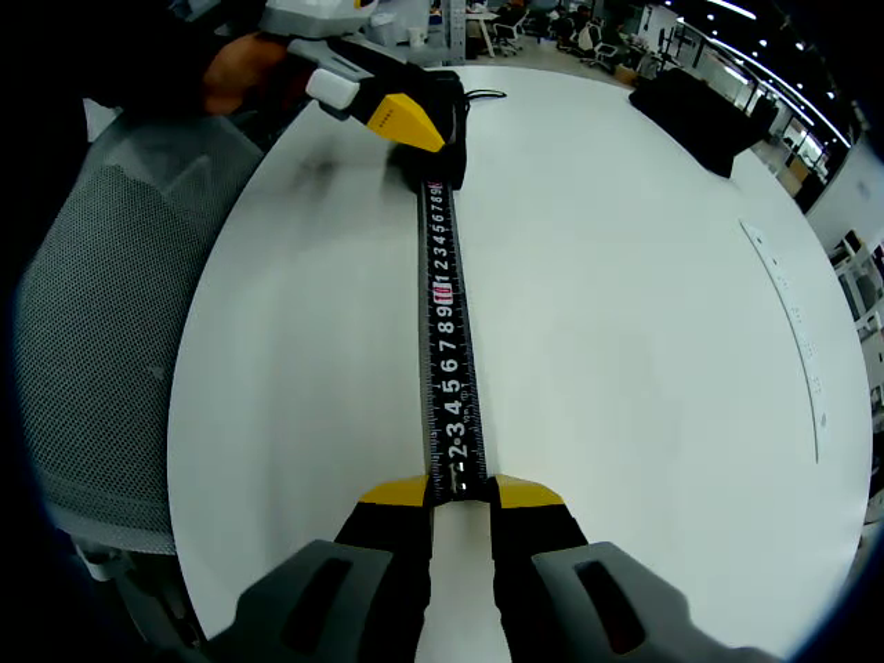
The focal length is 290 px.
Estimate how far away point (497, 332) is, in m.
0.15
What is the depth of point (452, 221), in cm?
17.4
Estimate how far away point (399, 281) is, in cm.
16.9
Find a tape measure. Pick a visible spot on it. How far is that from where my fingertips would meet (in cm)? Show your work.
Where the fingertips would meet: at (461, 472), depth ≈ 12.5 cm
Tape measure: at (452, 420), depth ≈ 12.3 cm
Ahead = object depth − fingertip depth = 12.3 − 12.5 = -0.2 cm
Right of the fingertips ≈ -0.4 cm
Down from the fingertips ≈ -2.6 cm
Total distance = √(ahead² + right² + down²) = √((-0.2)² + (-0.4)² + (-2.6)²) = 2.6 cm
